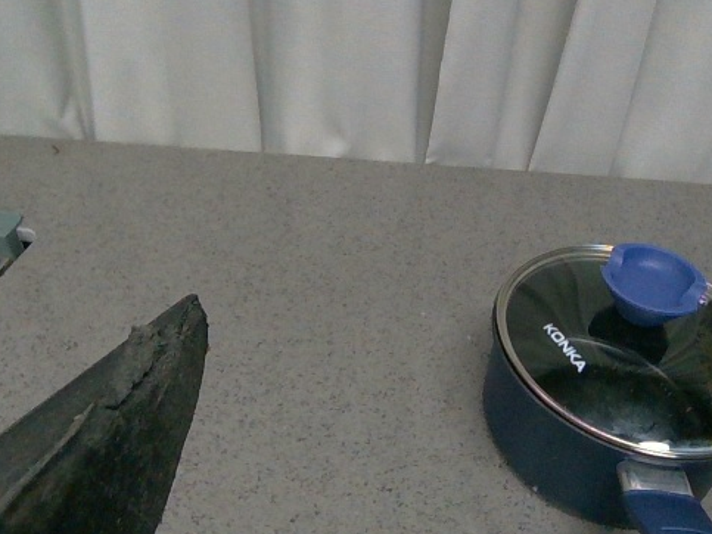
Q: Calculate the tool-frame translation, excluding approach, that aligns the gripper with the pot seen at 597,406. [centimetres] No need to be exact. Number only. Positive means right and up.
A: (+10, -19)
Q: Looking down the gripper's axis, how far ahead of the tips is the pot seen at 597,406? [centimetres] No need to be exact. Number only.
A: 15
